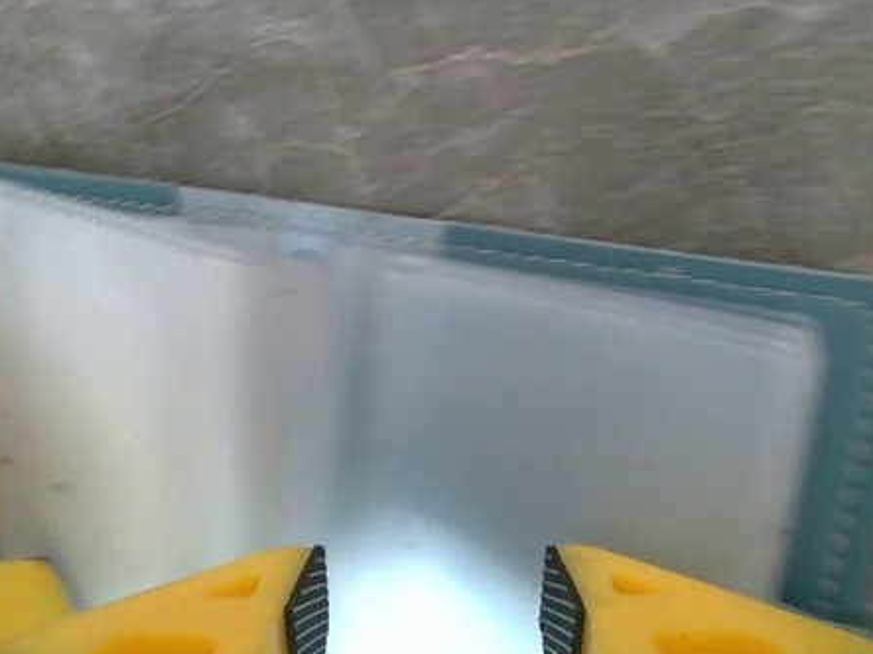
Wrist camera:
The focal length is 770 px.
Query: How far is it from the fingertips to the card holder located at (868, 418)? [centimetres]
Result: Close to 5.7 cm.
